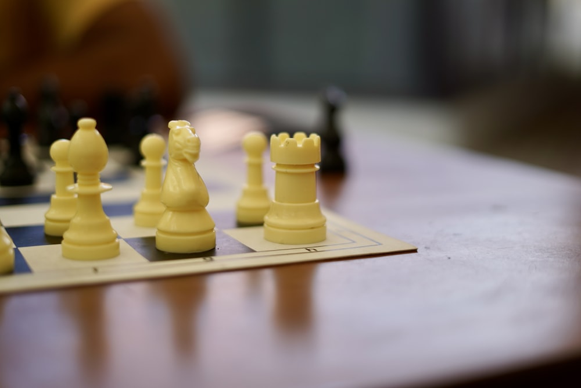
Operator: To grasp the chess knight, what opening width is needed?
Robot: 2.3 centimetres
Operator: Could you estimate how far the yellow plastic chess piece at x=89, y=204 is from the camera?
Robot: 51.8 centimetres
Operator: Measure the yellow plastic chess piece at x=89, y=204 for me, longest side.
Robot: 6.8 centimetres
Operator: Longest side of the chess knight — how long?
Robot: 6.5 centimetres
